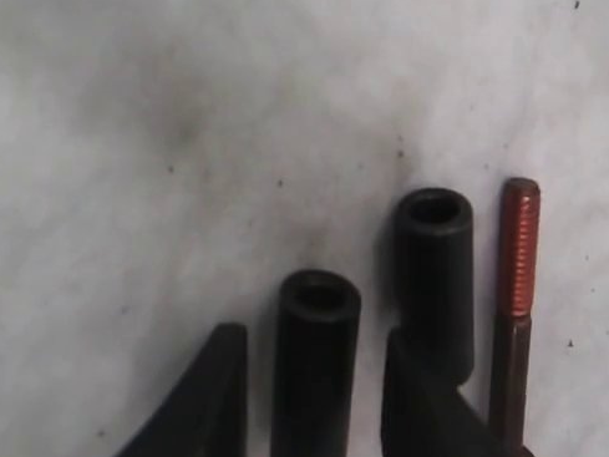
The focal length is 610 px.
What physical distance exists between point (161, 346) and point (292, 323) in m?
0.028

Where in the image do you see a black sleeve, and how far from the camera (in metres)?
(314, 416), 0.112 metres

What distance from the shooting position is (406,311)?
11.8cm

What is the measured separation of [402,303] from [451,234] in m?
0.018

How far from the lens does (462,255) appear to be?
110mm

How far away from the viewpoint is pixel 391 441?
114 mm

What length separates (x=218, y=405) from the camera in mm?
99

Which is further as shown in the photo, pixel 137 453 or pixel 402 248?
pixel 402 248

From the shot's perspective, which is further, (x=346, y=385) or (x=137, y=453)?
(x=346, y=385)

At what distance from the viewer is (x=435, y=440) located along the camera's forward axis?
0.313 feet

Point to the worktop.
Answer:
[101, 103]

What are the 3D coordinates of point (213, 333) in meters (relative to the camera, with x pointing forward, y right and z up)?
(0.112, -0.016, -0.019)

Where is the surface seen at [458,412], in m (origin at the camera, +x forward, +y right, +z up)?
(0.094, 0.023, -0.027)

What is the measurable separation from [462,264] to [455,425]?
3.0 cm

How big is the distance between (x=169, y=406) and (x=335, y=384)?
0.031 m

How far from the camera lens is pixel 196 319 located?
11.8 centimetres

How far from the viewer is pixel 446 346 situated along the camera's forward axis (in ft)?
0.378

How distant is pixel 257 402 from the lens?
12.4cm
